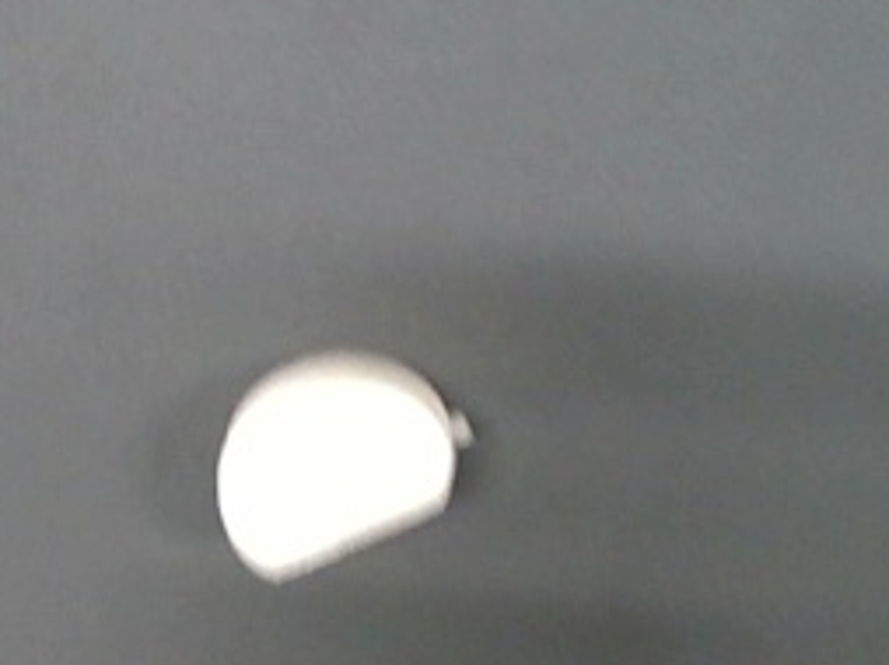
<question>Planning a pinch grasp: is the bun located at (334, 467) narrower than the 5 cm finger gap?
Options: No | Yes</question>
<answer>No</answer>
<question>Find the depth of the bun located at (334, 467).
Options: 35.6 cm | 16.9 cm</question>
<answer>35.6 cm</answer>
